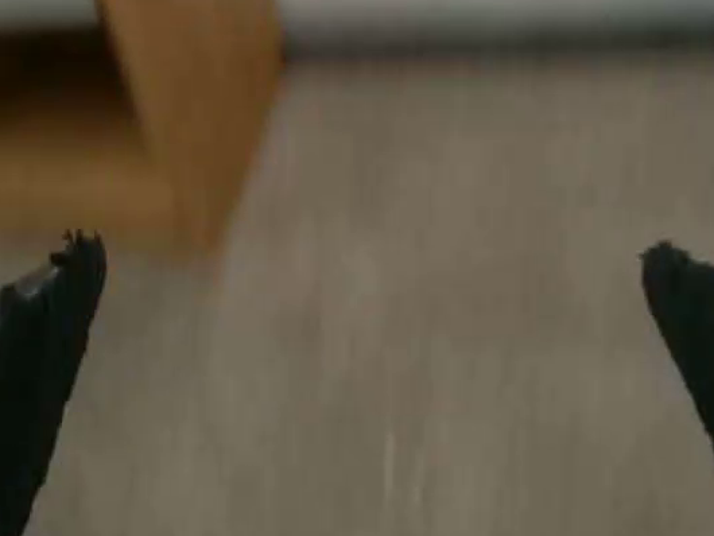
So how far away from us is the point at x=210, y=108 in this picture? approximately 77.6 cm
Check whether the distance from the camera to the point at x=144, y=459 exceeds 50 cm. yes
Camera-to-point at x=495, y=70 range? approximately 85.0 cm
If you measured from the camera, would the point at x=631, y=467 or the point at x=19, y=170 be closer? the point at x=631, y=467
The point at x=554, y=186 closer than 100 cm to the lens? yes
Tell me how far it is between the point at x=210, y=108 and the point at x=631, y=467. approximately 53.2 cm
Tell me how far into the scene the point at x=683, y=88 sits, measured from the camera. approximately 78.0 cm
